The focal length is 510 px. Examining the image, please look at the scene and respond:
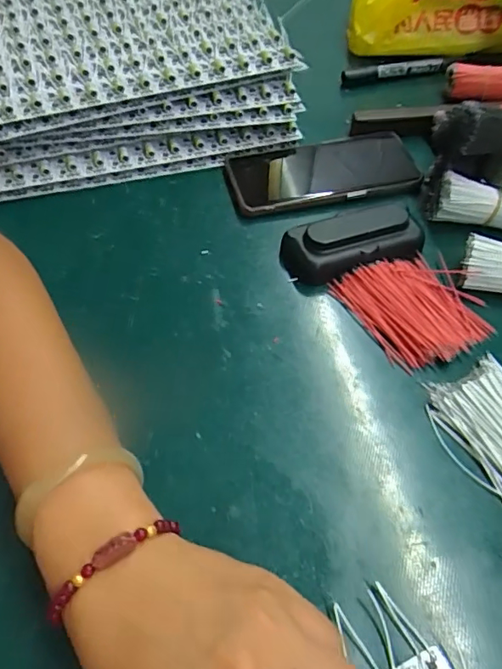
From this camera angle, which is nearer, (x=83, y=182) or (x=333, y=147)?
(x=83, y=182)

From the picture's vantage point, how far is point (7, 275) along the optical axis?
0.302m

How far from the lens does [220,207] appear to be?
43.7cm

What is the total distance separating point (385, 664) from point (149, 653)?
0.124m

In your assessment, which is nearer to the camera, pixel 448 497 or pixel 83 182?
pixel 448 497

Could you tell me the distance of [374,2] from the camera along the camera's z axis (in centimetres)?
52.8

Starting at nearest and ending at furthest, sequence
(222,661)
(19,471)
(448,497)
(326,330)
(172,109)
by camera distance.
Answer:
(222,661), (19,471), (448,497), (326,330), (172,109)

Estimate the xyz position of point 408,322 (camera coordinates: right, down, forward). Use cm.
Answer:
(10.8, -0.8, 35.1)

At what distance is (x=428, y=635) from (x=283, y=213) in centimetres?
31.7

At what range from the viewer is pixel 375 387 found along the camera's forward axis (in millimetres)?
336

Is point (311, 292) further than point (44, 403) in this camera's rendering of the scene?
Yes

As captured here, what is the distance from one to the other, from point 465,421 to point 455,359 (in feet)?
0.159

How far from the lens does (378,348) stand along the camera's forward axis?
353 mm

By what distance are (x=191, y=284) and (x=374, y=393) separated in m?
0.156

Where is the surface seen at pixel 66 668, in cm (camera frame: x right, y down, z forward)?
(-8.8, 15.9, 24.1)

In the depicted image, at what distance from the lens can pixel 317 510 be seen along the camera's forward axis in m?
0.288

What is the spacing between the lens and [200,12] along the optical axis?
0.508 metres

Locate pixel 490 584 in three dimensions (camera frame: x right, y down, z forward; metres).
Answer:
(0.125, 0.131, 0.264)

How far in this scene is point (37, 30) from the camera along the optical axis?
0.484 m

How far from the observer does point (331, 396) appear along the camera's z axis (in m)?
0.329

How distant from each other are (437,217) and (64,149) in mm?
319

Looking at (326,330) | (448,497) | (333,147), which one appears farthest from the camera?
(333,147)

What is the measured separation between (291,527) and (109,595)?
0.111 m
